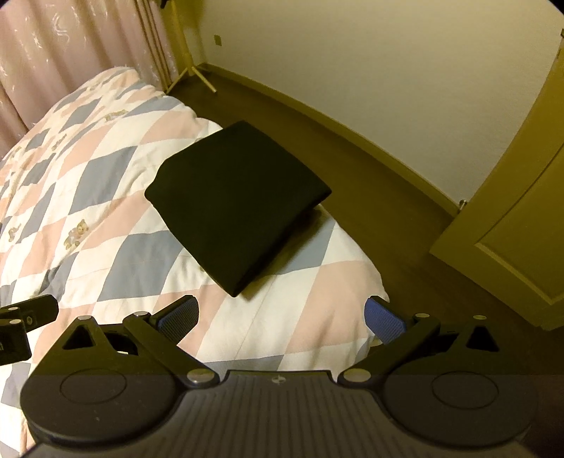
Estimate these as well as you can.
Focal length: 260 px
Is the flat square seen at [236, 203] more remote from the camera than the surface at [430, 213]? (yes/no)
no

How far away does the surface at [386, 140] sit from the point where this was shot?
1.203 meters

Between the surface at [319, 146] and the surface at [228, 360], which is at greater depth?
the surface at [319, 146]

